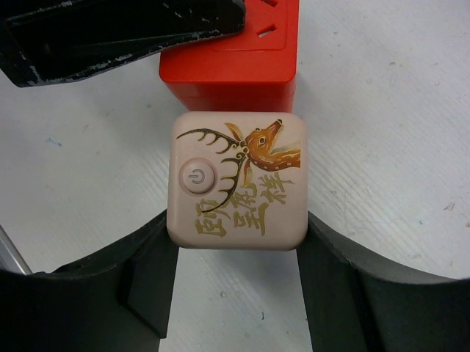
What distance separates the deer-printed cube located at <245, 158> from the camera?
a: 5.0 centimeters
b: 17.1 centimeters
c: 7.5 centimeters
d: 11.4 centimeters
d: 11.4 centimeters

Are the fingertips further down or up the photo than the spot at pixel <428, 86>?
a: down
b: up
a: down

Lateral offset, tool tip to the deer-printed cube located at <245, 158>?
right: 0.3 centimeters

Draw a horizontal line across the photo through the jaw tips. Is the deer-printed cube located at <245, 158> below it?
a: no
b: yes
a: no

